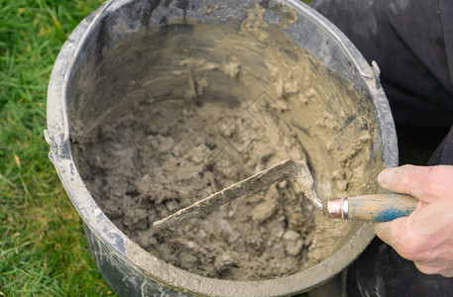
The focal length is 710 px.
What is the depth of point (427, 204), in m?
0.599
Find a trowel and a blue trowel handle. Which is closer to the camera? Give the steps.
Trowel: pixel (307, 187), depth ≈ 69.1 cm
Blue trowel handle: pixel (371, 207), depth ≈ 61.2 cm
Compare the depths: 61.2 < 69.1
Closer: blue trowel handle
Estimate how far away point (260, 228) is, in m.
0.810
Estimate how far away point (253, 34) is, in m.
0.817
